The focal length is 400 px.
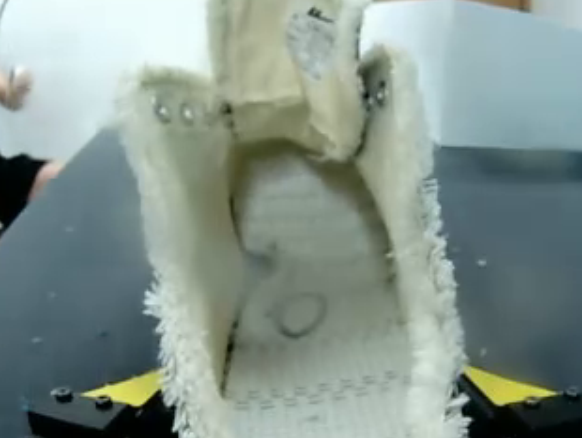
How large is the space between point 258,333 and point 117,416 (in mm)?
61

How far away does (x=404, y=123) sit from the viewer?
10.1cm

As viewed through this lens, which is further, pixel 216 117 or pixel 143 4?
pixel 143 4

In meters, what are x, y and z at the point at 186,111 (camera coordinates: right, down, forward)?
(-0.038, -0.039, 0.138)

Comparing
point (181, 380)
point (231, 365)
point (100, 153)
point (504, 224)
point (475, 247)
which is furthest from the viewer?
point (100, 153)

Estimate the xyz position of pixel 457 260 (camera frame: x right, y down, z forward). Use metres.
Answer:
(0.085, 0.021, 0.191)

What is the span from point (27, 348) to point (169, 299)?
0.350ft

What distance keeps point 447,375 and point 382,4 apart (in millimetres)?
516

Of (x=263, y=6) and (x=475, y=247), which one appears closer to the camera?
(x=263, y=6)

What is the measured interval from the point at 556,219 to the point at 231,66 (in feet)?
0.745

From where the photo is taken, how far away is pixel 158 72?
12.4 cm

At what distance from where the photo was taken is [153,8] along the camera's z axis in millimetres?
1287

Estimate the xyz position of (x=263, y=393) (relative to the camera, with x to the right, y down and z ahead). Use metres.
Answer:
(-0.008, 0.049, 0.105)

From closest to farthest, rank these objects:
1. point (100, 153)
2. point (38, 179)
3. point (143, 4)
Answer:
point (100, 153), point (38, 179), point (143, 4)

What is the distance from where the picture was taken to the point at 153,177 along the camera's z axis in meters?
0.104

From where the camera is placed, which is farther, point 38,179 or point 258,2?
point 38,179

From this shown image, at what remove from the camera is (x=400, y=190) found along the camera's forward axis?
9.8 cm

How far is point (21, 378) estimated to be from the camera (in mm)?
124

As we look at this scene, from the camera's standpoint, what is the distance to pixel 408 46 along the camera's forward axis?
0.402 m

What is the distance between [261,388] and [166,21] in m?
1.514

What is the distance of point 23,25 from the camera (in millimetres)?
1243

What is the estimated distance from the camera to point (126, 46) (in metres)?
1.342

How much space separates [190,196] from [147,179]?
1.9cm
